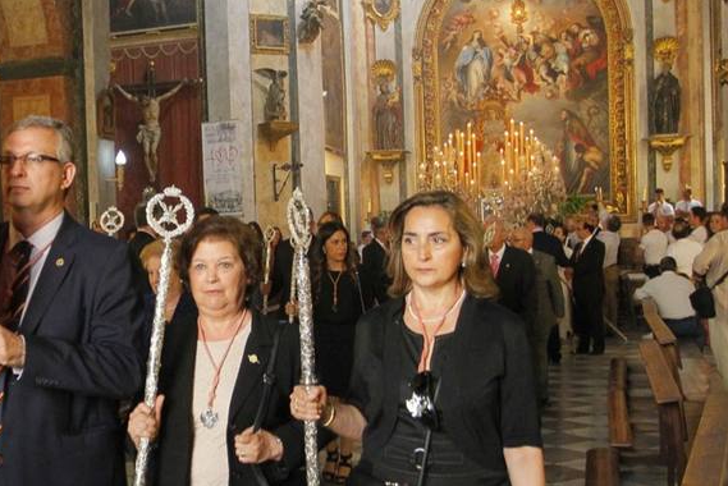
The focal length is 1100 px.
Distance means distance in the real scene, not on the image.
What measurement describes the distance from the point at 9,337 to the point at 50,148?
1.77 ft

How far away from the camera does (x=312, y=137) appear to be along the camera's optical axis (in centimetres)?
2100

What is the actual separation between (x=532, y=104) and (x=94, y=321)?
85.8ft

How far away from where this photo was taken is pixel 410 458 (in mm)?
2677

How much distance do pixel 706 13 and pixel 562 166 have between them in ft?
16.1

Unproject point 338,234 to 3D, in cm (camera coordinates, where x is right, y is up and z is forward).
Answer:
(-18, 5, 730)

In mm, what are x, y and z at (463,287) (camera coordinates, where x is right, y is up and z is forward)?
(240, -112, 2829)

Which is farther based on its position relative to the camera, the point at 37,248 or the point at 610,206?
the point at 610,206

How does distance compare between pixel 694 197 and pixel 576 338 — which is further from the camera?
pixel 694 197

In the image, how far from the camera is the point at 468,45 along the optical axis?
28418 millimetres

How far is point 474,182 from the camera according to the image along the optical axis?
977 inches

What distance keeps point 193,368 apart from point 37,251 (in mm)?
537

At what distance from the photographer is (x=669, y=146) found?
26390 mm

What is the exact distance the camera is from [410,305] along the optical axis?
285cm

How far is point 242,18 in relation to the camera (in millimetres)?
19457

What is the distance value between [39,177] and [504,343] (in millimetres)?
1256

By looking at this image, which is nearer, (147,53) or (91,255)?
(91,255)

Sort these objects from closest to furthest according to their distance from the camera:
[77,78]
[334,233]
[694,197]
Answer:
1. [334,233]
2. [77,78]
3. [694,197]

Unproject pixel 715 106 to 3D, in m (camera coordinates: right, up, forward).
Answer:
(7.32, 2.86, 25.11)

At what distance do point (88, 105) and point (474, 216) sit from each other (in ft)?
31.9

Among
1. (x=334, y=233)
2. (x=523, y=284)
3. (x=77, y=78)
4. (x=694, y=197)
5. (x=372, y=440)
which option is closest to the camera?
(x=372, y=440)

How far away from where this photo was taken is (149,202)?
316 cm

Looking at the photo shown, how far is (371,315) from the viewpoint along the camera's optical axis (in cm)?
286
